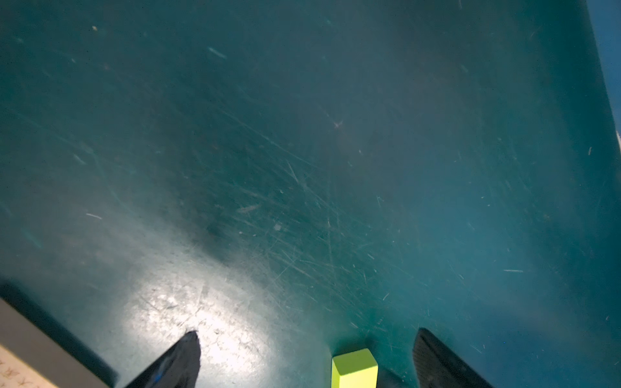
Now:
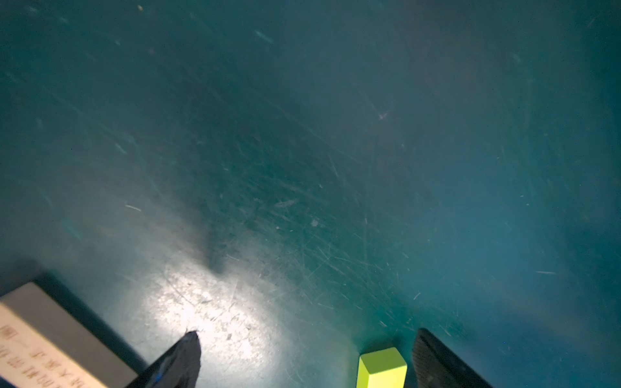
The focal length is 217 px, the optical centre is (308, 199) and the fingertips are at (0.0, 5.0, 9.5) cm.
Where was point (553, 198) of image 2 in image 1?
[513, 198]
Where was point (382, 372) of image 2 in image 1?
[353, 373]
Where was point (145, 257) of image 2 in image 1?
[108, 264]
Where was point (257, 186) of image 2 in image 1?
[217, 192]
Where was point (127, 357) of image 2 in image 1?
[92, 364]
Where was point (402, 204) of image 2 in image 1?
[364, 207]
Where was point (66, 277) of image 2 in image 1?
[27, 286]
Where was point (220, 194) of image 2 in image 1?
[180, 201]
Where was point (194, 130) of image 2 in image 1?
[152, 140]
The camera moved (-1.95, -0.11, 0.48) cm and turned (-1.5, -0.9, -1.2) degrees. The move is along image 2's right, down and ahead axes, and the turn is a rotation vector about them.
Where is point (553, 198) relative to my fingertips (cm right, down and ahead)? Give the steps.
Same point in image 1: (513, 198)
Lens distortion: small
Corrected for the turn = (513, 198) rotated by (1.5, 0.9, 1.2) degrees = (520, 197)
Parallax in x = 520 − 553 = -33 px
Pixels from centre = 520 − 308 = 212 px
Depth = (focal length × move right − pixels from centre × move ahead) / parallax = (217 × (-1.95) − 212 × 0.48) / (-33) = (-423.15 − 101.76) / (-33) = -524.91 / (-33) = 15.9 cm
Right of the camera = (x − centre x) × depth / focal length = (553 − 308) × 15.9 / 217 = 18.0 cm
Down from the camera = (y − centre y) × depth / focal length = (198 − 199) × 15.9 / 217 = -0.1 cm
Offset = (right, down, depth) − fingertips = (18.0, -0.1, 15.9) − (0.0, 5.0, 9.5) = (18.0, -5.1, 6.4) cm
Between the fingers? no
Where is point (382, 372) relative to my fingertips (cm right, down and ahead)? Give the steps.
Same point in image 1: (353, 373)
Lens distortion: small
Corrected for the turn = (353, 373) rotated by (1.5, 0.9, 1.2) degrees = (352, 365)
Parallax in x = 352 − 382 = -30 px
Pixels from centre = 352 − 308 = 44 px
Depth = (focal length × move right − pixels from centre × move ahead) / parallax = (217 × (-1.95) − 44 × 0.48) / (-30) = (-423.15 − 21.12) / (-30) = -444.27 / (-30) = 14.8 cm
Right of the camera ≈ 5.1 cm
Down from the camera ≈ 11.1 cm
Offset = (right, down, depth) − fingertips = (5.1, 11.1, 14.8) − (0.0, 5.0, 9.5) = (5.1, 6.1, 5.3) cm
Between the fingers? no
